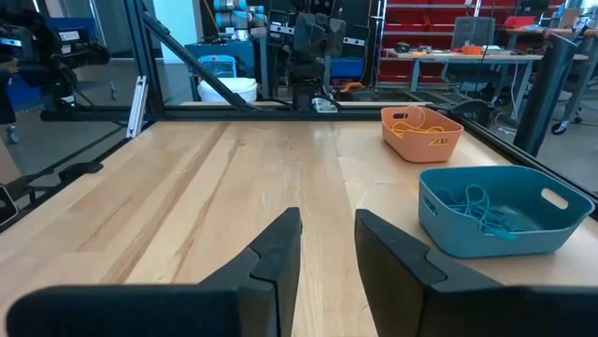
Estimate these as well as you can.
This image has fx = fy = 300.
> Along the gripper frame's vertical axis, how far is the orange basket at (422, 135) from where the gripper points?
down by 63 mm
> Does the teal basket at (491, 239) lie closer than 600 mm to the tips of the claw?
yes
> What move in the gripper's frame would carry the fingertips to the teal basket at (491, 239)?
right by 172 mm, down by 108 mm and forward by 153 mm
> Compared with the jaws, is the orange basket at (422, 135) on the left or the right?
right
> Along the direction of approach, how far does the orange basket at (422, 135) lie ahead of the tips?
384 mm
